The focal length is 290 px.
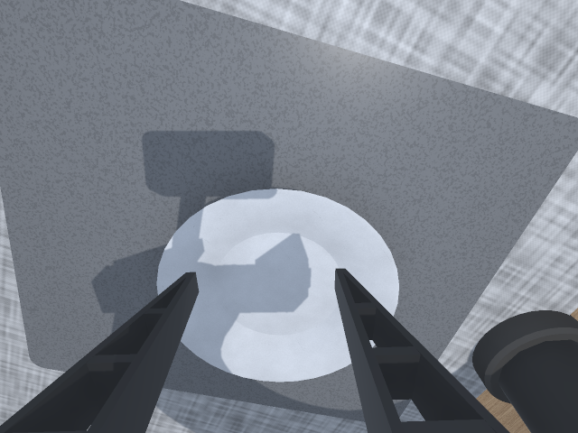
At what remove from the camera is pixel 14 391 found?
28.0cm

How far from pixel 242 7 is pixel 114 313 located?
0.774ft

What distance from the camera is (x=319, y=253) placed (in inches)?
8.12

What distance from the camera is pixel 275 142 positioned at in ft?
0.585

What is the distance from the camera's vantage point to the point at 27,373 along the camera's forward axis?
269 mm

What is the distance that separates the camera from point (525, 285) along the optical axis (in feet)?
0.730

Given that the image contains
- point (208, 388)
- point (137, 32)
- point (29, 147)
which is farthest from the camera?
point (208, 388)

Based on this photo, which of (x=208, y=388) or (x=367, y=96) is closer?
(x=367, y=96)

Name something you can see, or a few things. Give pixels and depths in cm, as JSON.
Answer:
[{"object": "plate", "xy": [275, 281], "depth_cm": 21.7}]

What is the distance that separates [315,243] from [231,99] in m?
0.106

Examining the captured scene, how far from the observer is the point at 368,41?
15.6 cm

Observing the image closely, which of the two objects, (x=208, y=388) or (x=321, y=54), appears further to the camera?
(x=208, y=388)

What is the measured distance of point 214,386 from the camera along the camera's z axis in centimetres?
27.3

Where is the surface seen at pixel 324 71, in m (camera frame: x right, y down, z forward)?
(0.020, -0.080, 0.162)

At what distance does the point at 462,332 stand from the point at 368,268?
0.382ft

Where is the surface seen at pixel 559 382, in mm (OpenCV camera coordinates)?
(180, 111, 195)

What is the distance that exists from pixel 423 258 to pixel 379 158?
8.4cm

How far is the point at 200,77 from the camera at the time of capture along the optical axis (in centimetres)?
16.3
